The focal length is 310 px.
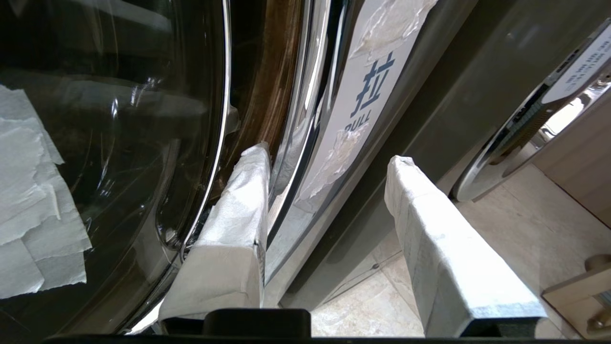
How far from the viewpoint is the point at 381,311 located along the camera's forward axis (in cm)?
69.9

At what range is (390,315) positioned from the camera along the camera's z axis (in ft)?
2.299

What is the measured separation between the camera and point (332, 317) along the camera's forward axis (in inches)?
26.16
